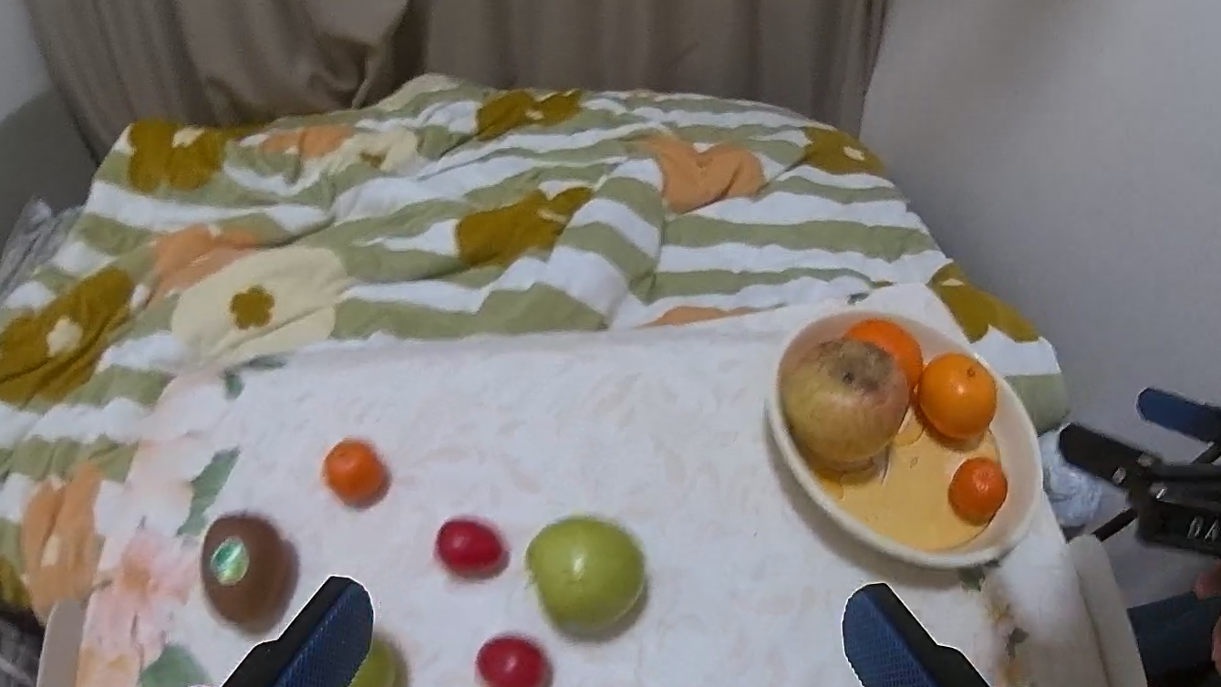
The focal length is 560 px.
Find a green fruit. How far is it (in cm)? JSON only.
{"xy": [586, 567], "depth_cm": 24.0}
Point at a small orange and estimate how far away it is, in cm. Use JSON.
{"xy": [957, 386], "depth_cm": 30.9}
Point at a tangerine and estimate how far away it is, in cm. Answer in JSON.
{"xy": [353, 472], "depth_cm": 28.8}
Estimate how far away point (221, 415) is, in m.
0.336
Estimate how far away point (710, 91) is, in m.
1.275
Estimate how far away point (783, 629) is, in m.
0.267
